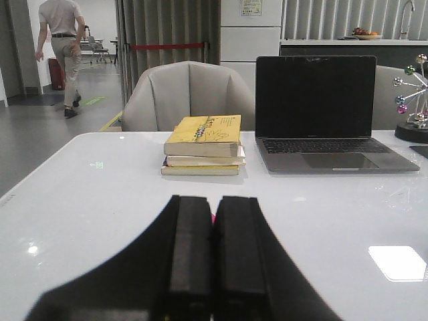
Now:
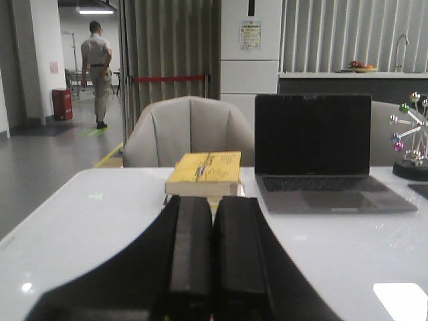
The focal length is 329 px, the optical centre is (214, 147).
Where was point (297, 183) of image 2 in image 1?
[297, 146]
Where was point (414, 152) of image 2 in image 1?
[418, 114]
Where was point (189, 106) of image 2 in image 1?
[188, 71]
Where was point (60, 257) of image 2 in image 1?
[60, 213]
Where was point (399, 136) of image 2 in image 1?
[403, 98]
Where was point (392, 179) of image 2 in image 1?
[394, 141]
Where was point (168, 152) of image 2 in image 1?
[167, 116]
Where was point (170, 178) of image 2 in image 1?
[169, 139]
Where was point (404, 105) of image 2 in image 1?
[409, 67]
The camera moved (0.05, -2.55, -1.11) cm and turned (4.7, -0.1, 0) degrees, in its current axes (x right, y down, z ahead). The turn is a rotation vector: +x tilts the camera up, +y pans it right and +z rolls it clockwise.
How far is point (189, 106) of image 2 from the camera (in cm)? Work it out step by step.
Same point in image 1: (188, 71)
Lens distortion: small
With the camera's turn undone = (188, 71) rotated by (-4.7, 0.1, 0) degrees = (189, 99)
Disparity in y = 99 − 106 = -7 px, too small to triangulate
Estimated depth ≈ 117.1 cm
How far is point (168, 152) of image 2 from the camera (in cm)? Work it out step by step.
Same point in image 1: (167, 116)
Lens distortion: small
With the camera's turn undone = (167, 116) rotated by (-4.7, 0.1, 0) degrees = (168, 143)
Disparity in y = 143 − 152 = -9 px, too small to triangulate
Estimated depth ≈ 115.3 cm
